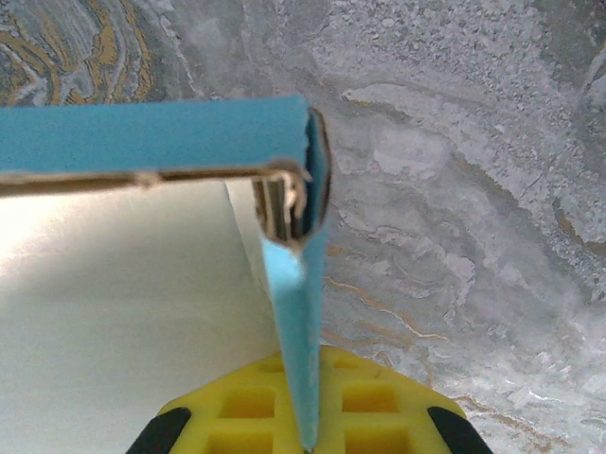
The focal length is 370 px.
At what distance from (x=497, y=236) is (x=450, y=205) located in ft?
0.07

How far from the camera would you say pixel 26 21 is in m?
0.10

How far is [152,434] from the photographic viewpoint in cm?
5.7

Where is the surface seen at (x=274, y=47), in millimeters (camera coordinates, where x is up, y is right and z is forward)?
(52, -9, 106)

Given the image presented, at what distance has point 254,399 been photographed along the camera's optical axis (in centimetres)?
7.2

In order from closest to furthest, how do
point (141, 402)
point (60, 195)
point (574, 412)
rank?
1. point (60, 195)
2. point (141, 402)
3. point (574, 412)

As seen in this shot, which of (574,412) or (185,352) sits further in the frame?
(574,412)

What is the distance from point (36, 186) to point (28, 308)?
0.04 meters

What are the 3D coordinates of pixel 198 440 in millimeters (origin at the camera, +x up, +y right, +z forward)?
(-33, -16, 56)

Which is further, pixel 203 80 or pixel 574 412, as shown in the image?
pixel 574 412

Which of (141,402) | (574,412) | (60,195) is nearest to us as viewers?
(60,195)

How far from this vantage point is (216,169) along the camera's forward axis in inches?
3.01

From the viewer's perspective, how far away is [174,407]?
6.5 centimetres

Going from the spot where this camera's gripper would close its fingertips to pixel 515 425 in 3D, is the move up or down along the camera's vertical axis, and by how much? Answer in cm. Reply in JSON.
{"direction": "down", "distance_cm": 4.1}

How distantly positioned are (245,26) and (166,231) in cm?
6.2

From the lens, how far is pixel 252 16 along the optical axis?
0.10 m

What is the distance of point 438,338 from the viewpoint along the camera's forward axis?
12.9cm

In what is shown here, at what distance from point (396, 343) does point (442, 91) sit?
8.4 cm

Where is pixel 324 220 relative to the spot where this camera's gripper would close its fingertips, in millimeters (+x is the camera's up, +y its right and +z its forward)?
(37, 5, 22)

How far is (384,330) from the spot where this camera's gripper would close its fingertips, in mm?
42

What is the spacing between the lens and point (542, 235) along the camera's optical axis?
0.13m

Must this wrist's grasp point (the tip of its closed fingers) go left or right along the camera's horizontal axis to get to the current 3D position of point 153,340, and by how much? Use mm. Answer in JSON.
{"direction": "left", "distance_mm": 47}

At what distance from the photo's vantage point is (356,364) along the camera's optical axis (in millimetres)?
80

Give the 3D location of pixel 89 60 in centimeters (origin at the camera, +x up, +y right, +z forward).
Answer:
(4.6, -5.9, 10.1)

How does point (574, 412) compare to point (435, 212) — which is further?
point (574, 412)

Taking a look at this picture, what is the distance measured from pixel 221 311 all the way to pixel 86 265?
0.131 feet

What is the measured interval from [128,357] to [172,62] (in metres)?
0.09
